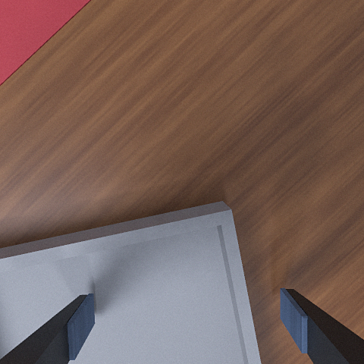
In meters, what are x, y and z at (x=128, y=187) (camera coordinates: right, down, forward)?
(-0.026, 0.003, 0.129)

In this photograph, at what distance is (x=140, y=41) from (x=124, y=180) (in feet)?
0.211

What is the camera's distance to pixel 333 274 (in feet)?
0.448

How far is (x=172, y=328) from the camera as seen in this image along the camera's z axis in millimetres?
133

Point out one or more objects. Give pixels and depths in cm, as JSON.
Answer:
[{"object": "tray", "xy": [128, 287], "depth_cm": 13.1}]

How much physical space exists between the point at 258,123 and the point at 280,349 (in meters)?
0.118

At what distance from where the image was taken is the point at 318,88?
0.416ft

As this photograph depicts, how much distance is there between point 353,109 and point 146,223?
0.370ft

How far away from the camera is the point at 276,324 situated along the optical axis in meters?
0.138

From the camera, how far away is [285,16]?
0.123m

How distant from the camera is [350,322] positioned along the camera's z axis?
140mm

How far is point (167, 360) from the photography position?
0.443 ft

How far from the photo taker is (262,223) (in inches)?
5.22

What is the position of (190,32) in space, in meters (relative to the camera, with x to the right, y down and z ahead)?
(0.004, -0.068, 0.122)

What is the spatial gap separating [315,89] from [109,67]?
0.321ft
